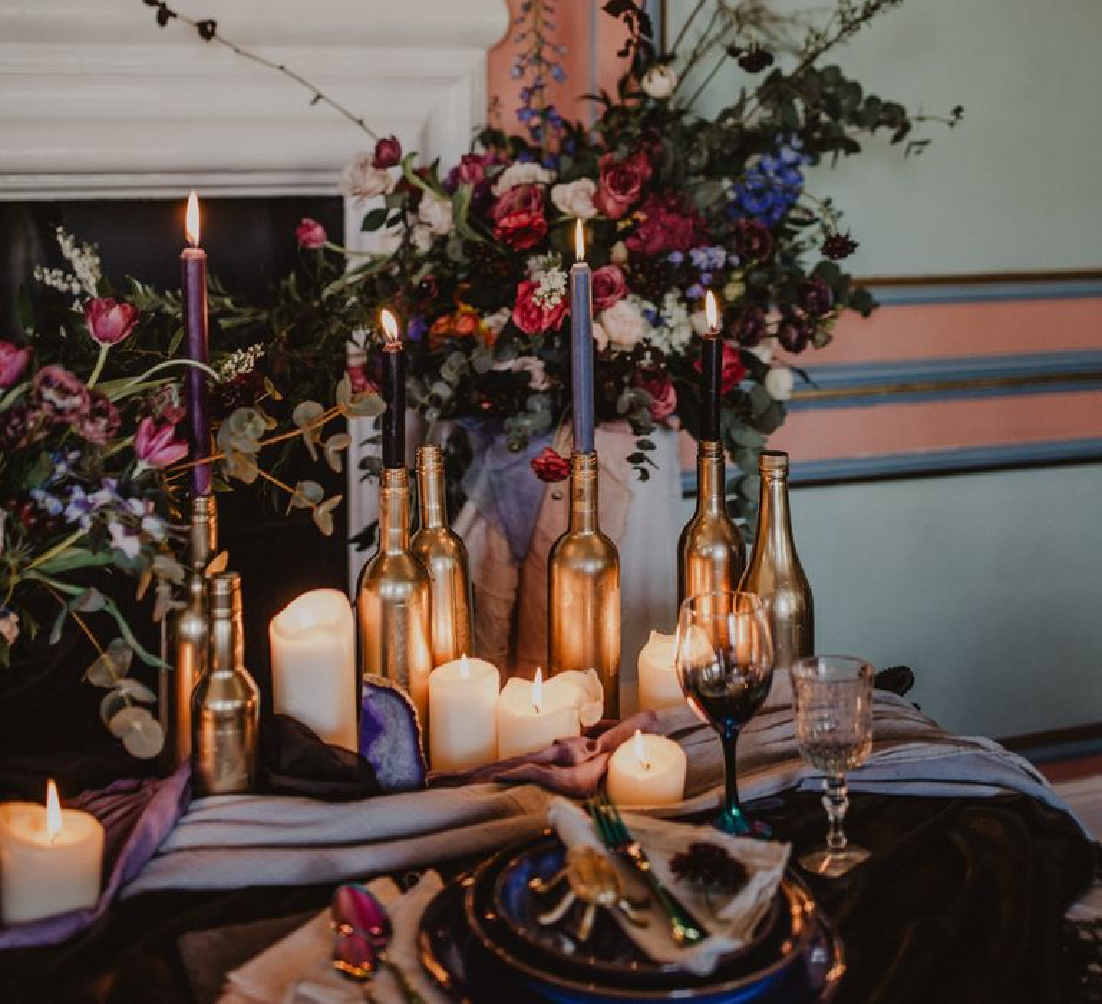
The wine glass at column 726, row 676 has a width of 0.09 metres.
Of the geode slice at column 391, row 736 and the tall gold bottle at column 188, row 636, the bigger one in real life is the tall gold bottle.
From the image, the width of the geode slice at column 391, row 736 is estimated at 0.06 metres.
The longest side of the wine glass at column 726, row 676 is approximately 0.24 metres.
